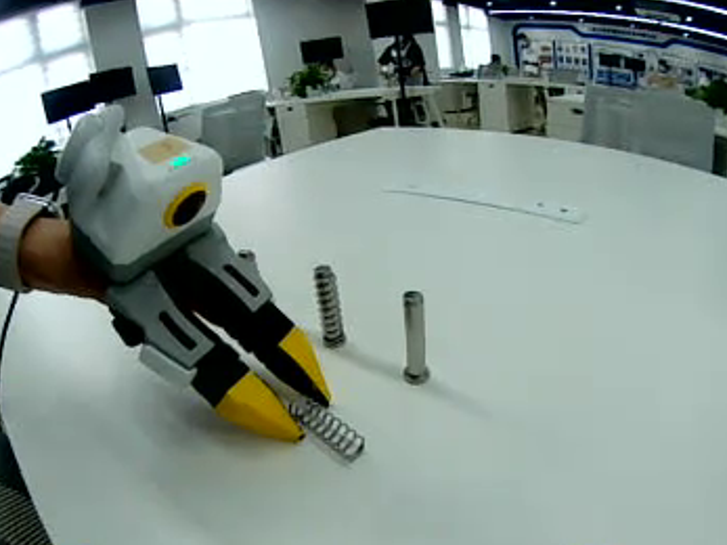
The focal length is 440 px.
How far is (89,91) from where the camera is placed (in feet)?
11.577

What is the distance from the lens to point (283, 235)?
1.767ft

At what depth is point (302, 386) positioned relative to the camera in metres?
0.250

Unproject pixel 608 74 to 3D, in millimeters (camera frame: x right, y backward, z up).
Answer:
(3976, -5889, 3400)

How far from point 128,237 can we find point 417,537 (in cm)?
19.3

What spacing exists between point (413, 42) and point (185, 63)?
8.662 feet

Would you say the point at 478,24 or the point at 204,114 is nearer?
the point at 204,114

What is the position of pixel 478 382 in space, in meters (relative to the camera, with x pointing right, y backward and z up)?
(0.073, -0.263, -0.067)

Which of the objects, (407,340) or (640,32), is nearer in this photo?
(407,340)

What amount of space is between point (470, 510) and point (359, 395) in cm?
10.5

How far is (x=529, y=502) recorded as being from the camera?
180 mm

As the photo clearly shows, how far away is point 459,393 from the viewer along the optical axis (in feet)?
0.844

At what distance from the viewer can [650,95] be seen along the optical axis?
1.068m

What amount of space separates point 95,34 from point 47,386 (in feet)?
16.641

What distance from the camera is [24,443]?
0.238 m

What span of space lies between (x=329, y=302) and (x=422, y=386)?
0.280ft

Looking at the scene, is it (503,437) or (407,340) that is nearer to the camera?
(503,437)

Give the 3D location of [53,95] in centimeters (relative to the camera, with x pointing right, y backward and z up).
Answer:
(-284.9, -319.7, 185.3)

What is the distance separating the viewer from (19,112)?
10.698 feet

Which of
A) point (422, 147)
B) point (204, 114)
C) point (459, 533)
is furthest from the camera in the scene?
point (204, 114)

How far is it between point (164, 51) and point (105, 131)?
17.485ft

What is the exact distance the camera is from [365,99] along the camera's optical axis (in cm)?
436.4

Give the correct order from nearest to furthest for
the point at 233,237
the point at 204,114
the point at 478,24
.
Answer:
the point at 233,237 → the point at 204,114 → the point at 478,24
